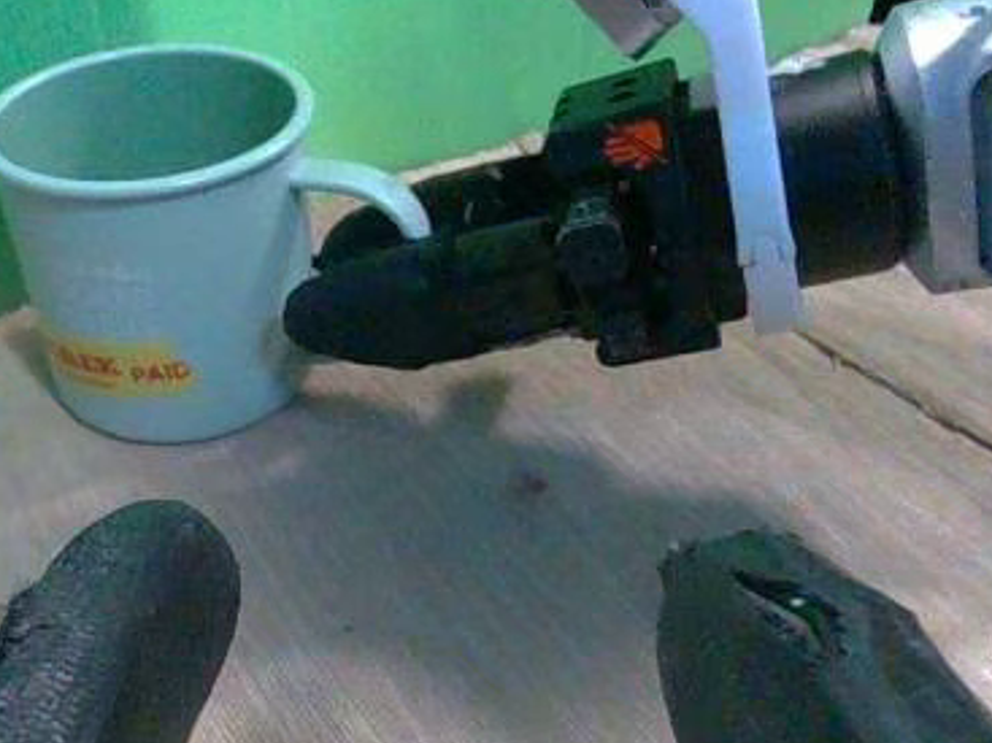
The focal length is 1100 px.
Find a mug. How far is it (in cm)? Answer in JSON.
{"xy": [155, 244], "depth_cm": 27.1}
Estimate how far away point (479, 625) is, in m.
0.255
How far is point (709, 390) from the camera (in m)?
0.310
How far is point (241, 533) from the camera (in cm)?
28.2
